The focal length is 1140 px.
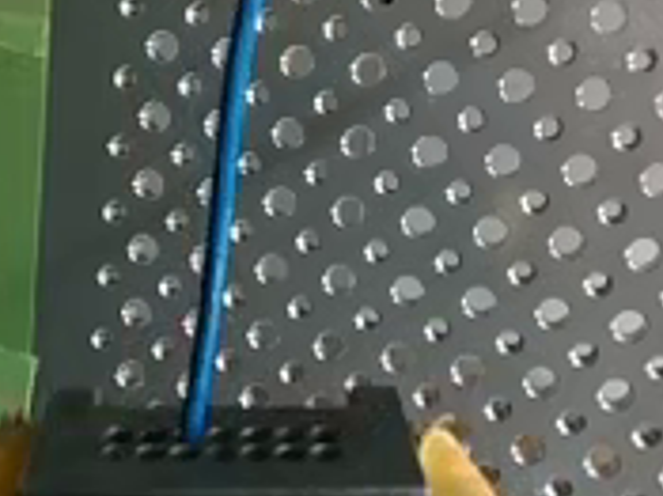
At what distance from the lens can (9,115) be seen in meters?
0.340

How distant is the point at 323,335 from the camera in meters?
0.337

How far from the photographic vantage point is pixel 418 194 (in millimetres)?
326

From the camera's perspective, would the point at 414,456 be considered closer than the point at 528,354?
Yes

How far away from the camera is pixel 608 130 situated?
0.317 metres

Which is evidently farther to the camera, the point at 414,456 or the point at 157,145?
the point at 157,145

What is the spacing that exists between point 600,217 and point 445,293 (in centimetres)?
4.6

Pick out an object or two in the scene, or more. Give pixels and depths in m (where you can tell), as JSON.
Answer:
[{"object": "black connector", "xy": [221, 467], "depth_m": 0.117}, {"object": "blue cable", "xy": [229, 153]}, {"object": "table", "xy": [623, 301], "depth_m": 0.323}]

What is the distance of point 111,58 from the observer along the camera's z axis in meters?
0.333

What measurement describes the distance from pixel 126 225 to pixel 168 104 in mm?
38

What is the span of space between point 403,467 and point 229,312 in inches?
8.84

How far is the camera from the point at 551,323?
0.328 metres

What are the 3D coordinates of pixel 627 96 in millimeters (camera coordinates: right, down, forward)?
(77, -39, 315)

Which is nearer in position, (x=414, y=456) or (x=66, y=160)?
(x=414, y=456)

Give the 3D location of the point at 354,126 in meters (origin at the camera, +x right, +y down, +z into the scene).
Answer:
(0.006, -0.034, 0.326)

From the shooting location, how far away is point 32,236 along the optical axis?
1.132ft

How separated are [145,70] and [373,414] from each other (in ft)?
0.734

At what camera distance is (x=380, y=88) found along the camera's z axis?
0.323 metres
